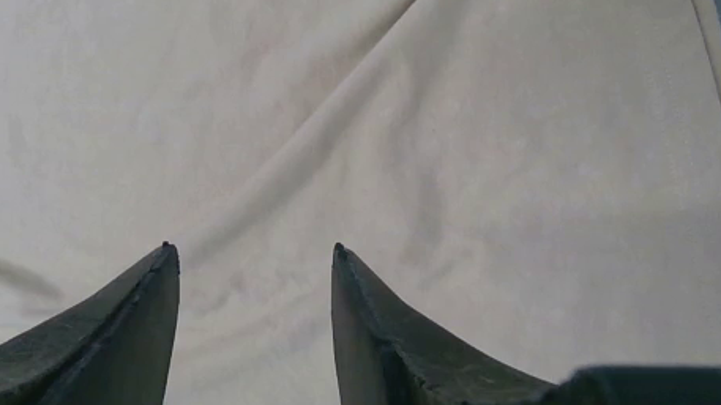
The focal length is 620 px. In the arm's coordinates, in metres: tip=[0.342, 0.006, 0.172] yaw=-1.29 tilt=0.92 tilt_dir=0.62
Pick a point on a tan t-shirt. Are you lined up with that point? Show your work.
Tan t-shirt: at (262, 46)
Spot straight below the gripper: (401, 216)
Offset right in the picture ≈ -0.072 m
Offset up in the picture ≈ 0.086 m
Picture right, in the arm's axes = (cos(yaw), sin(yaw)) = (cos(-1.29), sin(-1.29)) = (0.277, -0.961)
Picture up, in the arm's axes = (-sin(yaw), cos(yaw)) = (0.961, 0.277)
Move = offset right × picture right + offset up × picture up = -0.072 × (0.277, -0.961) + 0.086 × (0.961, 0.277) = (0.063, 0.093) m
New position = tip + move = (0.342, 0.006) + (0.063, 0.093) = (0.405, 0.099) m
Length of the move = √(0.063² + 0.093²) = 0.112 m
Lined up (within 0.02 m)? 0.112 ≥ 0.02, so no
